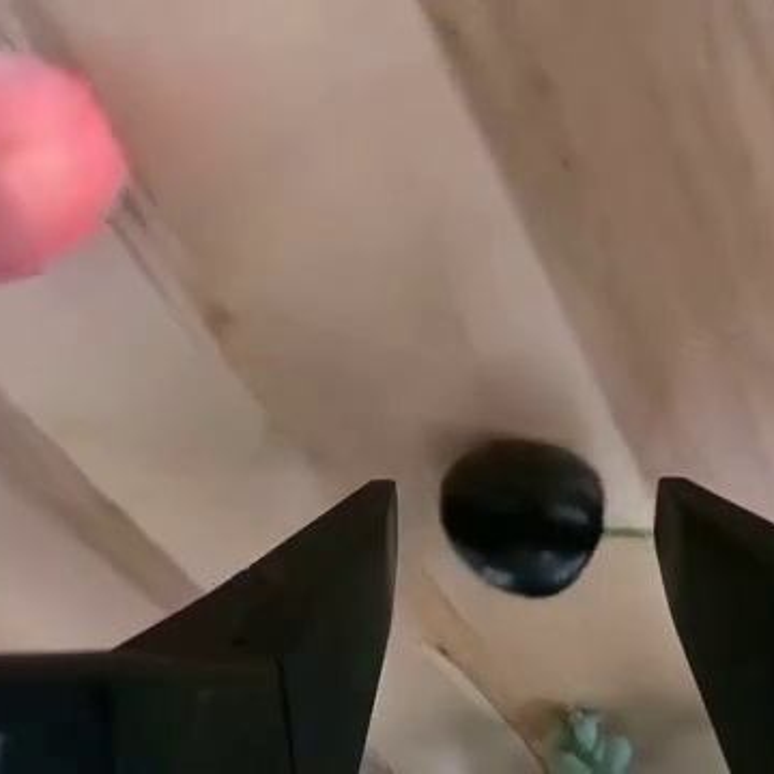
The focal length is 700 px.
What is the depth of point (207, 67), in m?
0.086
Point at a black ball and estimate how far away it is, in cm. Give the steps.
Pixel: (521, 486)
Edges: (441, 518), (603, 518)
Size in the image = 603 - 441 = 162 px
Actual size ≈ 2.7 cm
Depth = focal length * actual size / size in the image = 700 * 2.7 / 162 = 11.7 cm
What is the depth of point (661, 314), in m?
0.105
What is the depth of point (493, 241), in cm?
9.9
